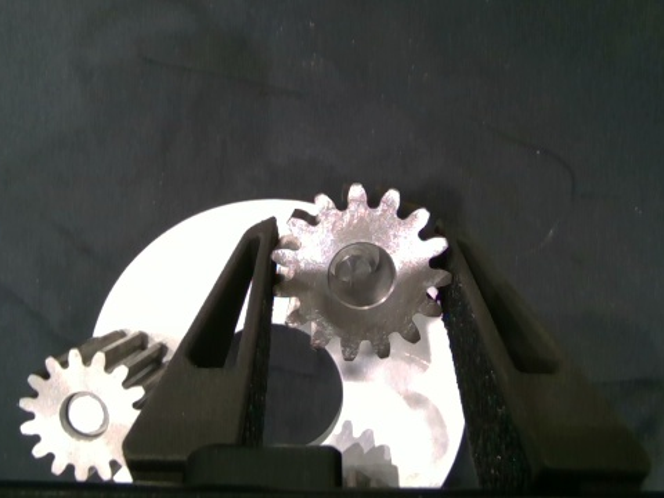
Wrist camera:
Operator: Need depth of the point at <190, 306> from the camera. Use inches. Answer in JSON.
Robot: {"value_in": 6.0}
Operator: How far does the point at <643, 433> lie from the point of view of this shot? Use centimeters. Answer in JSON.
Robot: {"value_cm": 16.4}
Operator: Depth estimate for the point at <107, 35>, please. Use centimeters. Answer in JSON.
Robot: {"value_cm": 16.1}
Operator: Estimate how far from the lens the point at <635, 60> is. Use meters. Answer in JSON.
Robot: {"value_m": 0.159}
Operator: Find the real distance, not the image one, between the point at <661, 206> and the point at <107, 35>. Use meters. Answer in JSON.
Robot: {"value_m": 0.209}
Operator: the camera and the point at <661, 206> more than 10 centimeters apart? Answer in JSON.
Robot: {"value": true}
